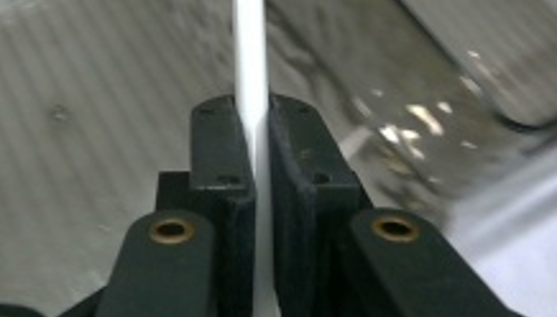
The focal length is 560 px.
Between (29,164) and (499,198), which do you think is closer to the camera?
(29,164)

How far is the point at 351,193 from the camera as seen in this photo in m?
0.078

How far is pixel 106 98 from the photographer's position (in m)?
0.246

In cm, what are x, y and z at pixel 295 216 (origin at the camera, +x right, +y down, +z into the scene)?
(0.2, 0.8, 8.1)

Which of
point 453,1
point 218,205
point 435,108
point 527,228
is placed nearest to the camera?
point 218,205

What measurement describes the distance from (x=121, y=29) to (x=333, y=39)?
104mm

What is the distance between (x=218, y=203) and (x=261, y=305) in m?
0.024

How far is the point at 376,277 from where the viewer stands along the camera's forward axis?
0.064 meters

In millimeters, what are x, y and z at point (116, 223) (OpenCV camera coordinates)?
(-66, 26, 221)

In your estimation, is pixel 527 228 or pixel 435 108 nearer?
pixel 435 108

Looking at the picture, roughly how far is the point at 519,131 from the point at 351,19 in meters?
0.080

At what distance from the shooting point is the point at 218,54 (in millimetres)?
248

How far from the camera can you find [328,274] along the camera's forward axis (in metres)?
0.080

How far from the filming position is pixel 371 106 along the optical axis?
0.242 metres

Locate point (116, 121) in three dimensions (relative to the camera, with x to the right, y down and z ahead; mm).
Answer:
(-73, -16, 241)

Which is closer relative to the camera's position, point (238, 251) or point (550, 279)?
point (238, 251)

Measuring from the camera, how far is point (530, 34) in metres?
0.312

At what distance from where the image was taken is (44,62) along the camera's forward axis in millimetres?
248

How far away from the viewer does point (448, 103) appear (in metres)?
0.202

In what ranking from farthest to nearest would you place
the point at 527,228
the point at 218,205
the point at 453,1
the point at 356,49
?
the point at 453,1 > the point at 527,228 > the point at 356,49 > the point at 218,205

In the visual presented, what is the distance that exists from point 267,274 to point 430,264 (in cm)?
3.4

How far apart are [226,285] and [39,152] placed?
0.178 m

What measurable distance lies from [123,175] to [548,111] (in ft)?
0.680
